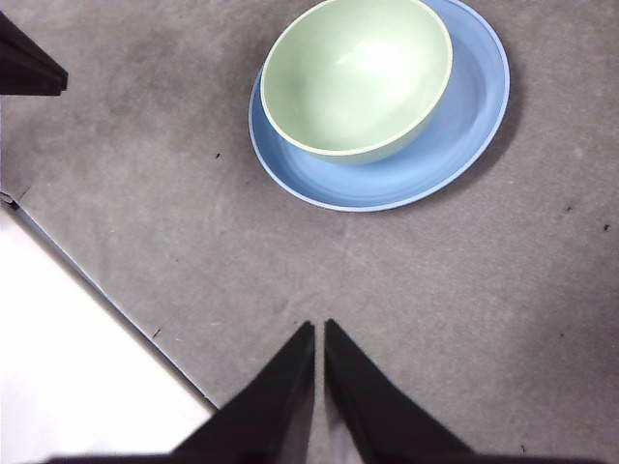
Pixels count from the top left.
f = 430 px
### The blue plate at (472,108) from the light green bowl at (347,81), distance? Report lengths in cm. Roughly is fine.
10 centimeters

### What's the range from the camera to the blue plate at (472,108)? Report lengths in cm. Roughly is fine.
33 centimeters

